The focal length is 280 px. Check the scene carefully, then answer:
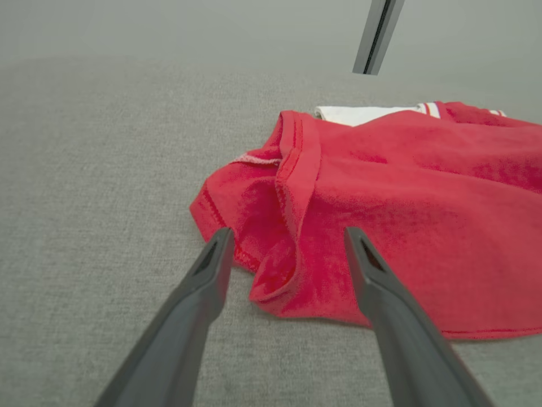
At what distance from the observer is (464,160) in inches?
6.37

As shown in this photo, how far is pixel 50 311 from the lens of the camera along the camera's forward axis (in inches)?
5.50

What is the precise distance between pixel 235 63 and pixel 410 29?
16.06 inches

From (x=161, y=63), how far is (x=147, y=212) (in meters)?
0.247

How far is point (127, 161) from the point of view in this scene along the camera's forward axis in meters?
0.210

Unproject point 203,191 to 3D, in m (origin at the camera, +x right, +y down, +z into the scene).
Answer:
(-0.038, -0.006, 0.160)

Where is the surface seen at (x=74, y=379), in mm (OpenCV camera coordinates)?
(-87, 78, 122)

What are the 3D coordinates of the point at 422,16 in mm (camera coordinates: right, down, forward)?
(332, -413, 590)

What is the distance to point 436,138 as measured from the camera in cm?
18.2

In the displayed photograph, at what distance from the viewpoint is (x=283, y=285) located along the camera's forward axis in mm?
131

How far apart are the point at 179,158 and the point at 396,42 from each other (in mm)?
651

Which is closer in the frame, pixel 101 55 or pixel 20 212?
pixel 20 212

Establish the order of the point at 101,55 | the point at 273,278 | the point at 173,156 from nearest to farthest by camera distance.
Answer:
the point at 273,278, the point at 173,156, the point at 101,55

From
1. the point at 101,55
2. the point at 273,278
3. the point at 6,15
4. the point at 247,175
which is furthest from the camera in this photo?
the point at 6,15

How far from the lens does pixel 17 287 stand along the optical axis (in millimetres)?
147

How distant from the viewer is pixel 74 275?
152mm

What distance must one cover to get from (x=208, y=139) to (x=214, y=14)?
0.517 m

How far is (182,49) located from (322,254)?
2.244 ft

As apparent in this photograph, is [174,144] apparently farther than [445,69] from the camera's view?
No

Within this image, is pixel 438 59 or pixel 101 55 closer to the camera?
pixel 101 55

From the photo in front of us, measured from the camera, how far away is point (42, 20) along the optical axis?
616 mm

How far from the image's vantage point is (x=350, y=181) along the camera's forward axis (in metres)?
0.146

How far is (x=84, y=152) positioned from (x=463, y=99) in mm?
419
